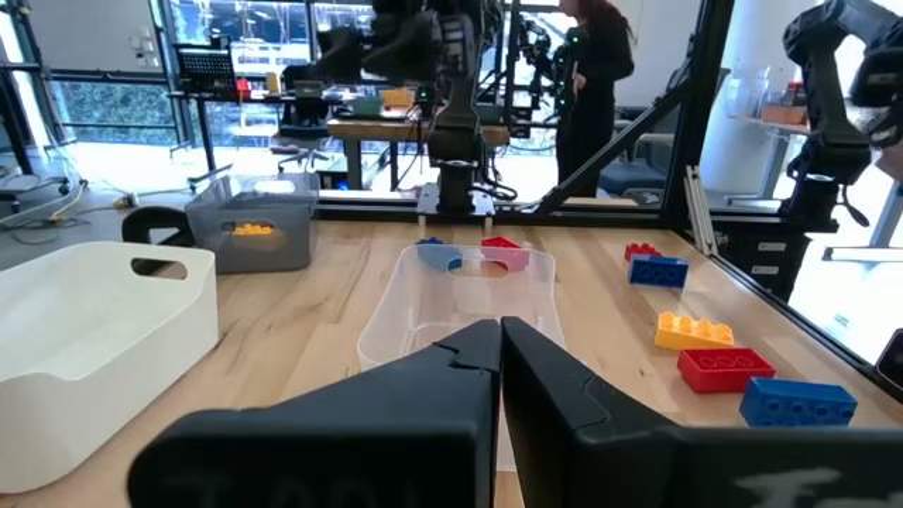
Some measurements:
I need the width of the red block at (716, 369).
About 0.037 metres.

